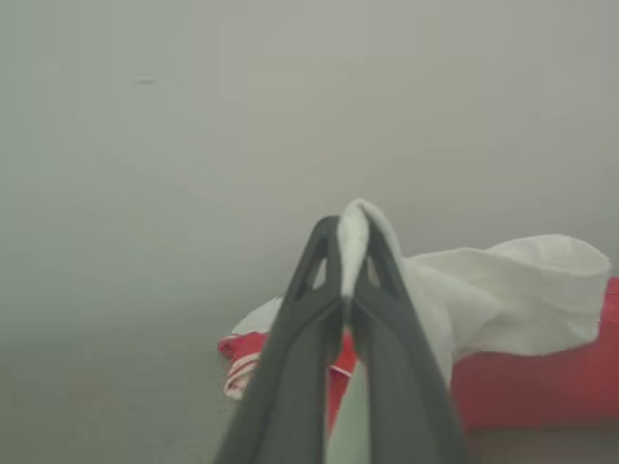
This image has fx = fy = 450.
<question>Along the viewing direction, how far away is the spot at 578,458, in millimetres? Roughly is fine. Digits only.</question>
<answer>239</answer>
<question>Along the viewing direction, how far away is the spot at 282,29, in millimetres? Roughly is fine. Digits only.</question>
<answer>406</answer>
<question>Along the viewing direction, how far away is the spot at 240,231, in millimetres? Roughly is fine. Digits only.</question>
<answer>502</answer>
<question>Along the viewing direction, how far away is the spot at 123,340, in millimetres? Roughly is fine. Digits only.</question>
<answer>358</answer>
